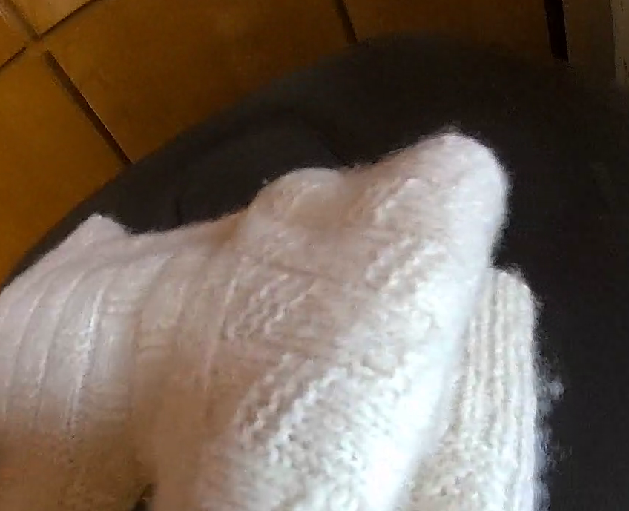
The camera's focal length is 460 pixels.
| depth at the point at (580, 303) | 20 centimetres |
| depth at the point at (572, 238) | 23 centimetres |
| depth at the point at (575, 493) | 14 centimetres |
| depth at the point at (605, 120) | 30 centimetres |
